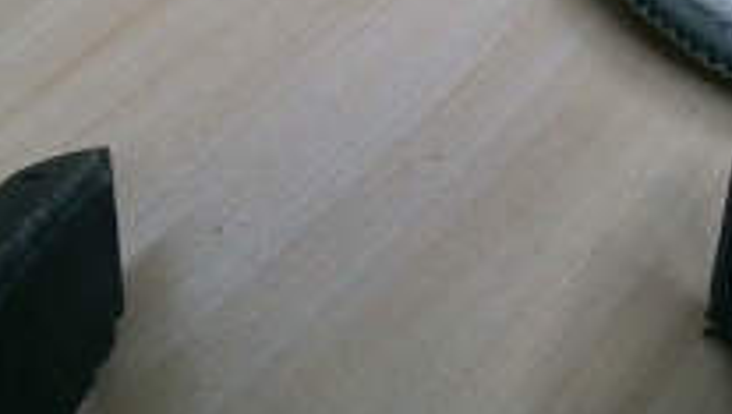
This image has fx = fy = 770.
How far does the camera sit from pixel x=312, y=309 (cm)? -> 10.5 centimeters
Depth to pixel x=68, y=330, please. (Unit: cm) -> 7.7 centimeters
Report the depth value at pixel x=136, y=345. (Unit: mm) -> 103 millimeters
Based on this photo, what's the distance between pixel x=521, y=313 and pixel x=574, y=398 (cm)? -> 1.3 centimeters
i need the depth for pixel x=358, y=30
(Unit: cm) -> 12.4 centimeters
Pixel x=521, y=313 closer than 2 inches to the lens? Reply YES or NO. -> NO
